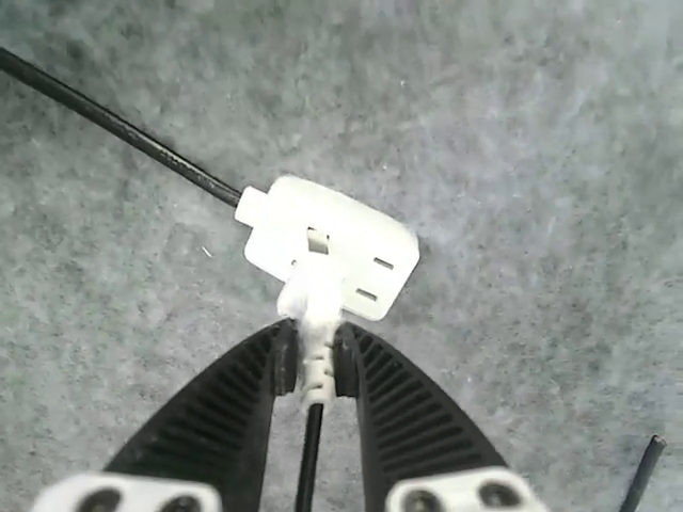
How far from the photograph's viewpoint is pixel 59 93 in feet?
0.461

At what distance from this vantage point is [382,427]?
9.2cm

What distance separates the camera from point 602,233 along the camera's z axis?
0.495 feet

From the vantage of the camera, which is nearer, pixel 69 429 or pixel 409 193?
pixel 409 193

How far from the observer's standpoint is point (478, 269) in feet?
0.522

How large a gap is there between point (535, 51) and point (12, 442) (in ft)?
0.844

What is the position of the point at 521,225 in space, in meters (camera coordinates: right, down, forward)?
(0.053, -0.010, 0.151)

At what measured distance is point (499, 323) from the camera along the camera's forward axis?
16.9 centimetres

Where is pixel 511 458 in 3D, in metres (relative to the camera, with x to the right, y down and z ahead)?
(0.065, 0.083, 0.199)

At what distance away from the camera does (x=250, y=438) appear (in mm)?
86

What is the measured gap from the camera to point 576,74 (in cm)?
13.0

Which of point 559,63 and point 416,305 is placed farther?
point 416,305

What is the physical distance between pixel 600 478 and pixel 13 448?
257 millimetres

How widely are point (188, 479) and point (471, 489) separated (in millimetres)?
43

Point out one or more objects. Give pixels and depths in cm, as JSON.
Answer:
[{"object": "outlet socket", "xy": [333, 249], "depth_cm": 13.7}, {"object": "plug", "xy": [311, 302], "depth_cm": 12.9}]

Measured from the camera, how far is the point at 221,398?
9.1 cm
